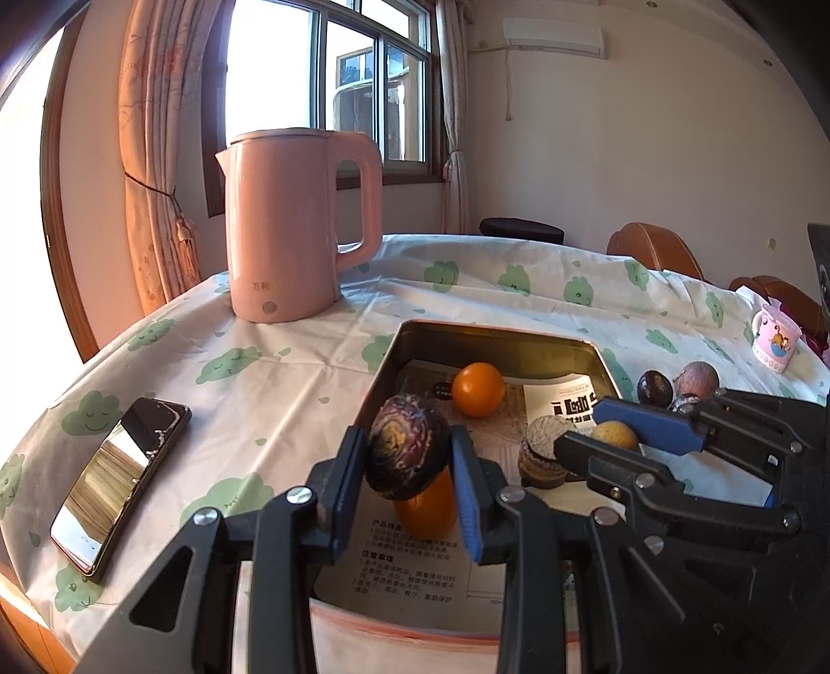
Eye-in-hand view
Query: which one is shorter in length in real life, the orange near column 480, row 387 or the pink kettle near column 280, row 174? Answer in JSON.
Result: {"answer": "orange"}
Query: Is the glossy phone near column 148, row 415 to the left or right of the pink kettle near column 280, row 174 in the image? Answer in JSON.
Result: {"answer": "left"}
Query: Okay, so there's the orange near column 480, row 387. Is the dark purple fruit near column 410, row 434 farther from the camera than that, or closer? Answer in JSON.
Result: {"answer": "closer"}
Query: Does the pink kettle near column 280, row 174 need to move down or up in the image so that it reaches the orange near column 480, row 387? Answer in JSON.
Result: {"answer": "down"}
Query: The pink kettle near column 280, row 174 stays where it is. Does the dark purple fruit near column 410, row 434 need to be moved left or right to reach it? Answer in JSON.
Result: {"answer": "left"}
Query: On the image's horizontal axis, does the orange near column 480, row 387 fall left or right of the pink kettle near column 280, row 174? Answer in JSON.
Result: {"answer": "right"}
